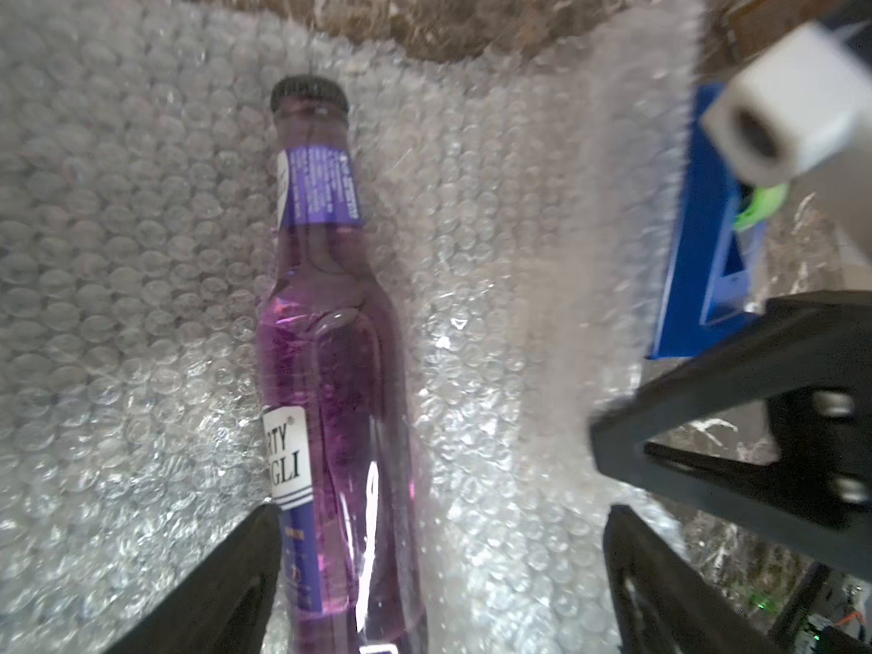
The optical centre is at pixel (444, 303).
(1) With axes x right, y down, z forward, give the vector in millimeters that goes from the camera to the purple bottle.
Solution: -35, 23, 130
